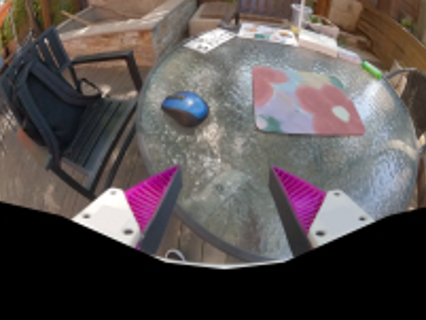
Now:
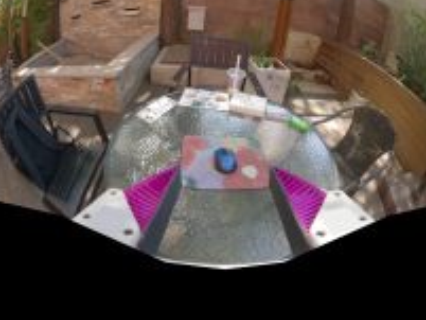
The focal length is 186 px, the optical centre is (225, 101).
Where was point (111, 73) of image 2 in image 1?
[146, 24]
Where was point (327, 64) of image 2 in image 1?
[369, 31]
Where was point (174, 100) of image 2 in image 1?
[232, 32]
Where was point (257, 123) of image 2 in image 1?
[333, 63]
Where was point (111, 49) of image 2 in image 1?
[144, 9]
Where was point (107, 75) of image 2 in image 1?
[142, 27]
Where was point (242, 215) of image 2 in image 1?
[343, 170]
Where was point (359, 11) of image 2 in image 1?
out of view
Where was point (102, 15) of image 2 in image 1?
out of view
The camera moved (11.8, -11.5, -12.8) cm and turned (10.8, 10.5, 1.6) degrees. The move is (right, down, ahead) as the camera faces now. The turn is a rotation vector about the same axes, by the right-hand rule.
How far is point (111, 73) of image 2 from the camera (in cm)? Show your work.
In image 1: (146, 24)
Lens distortion: too large to triangulate
Depth by eye ≈ 154.3 cm
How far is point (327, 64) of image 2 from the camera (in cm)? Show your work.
In image 1: (369, 31)
Lens distortion: too large to triangulate
Depth by eye ≈ 328.5 cm
